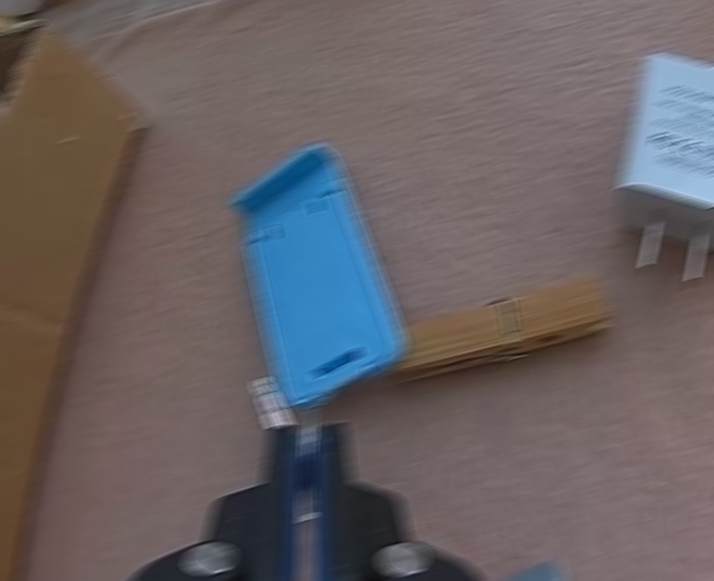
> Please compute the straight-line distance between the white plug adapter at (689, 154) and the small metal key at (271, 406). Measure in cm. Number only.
13.6
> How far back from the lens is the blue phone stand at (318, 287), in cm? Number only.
16.6
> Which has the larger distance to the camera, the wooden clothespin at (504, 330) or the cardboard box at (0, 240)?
cardboard box
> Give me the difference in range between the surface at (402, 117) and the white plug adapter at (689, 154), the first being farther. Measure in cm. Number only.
6.0
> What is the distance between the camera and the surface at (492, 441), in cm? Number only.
14.7
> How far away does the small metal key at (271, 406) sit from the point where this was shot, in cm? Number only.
17.1
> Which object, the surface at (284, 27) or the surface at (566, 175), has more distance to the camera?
surface at (284, 27)
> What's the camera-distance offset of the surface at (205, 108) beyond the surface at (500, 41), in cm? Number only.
3.6
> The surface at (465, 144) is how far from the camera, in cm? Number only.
17.9
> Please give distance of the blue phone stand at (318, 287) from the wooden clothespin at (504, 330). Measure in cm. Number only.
5.3
